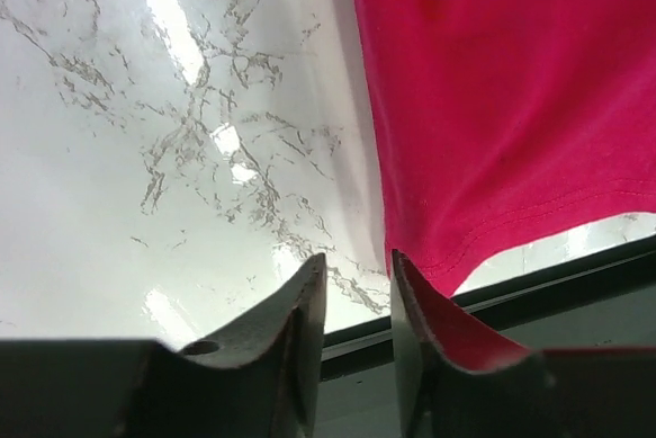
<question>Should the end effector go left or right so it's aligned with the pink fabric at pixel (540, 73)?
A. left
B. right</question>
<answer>B</answer>
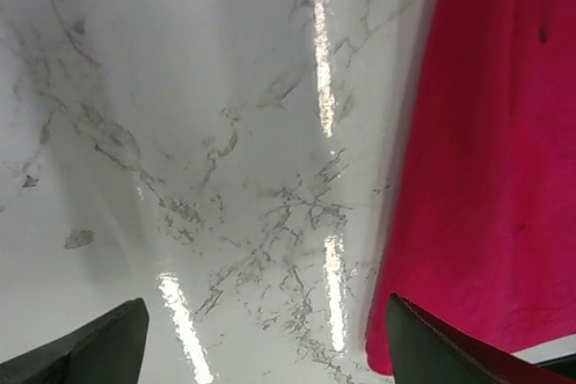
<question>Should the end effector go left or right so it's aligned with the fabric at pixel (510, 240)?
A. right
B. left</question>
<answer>A</answer>
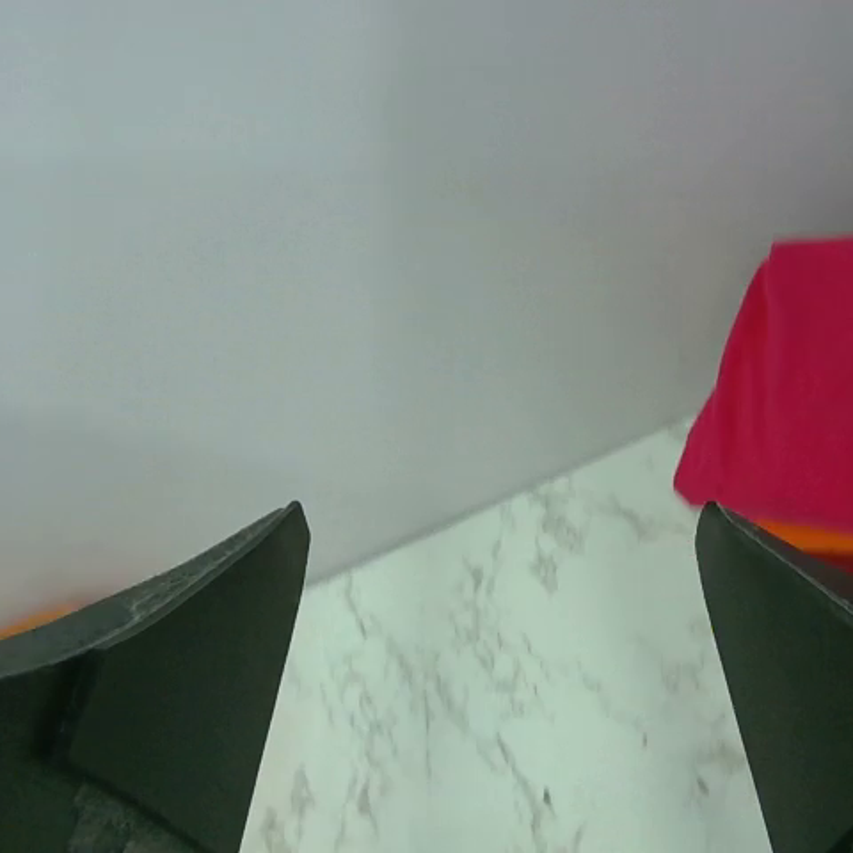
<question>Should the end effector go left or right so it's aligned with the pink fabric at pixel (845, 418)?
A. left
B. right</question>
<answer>B</answer>
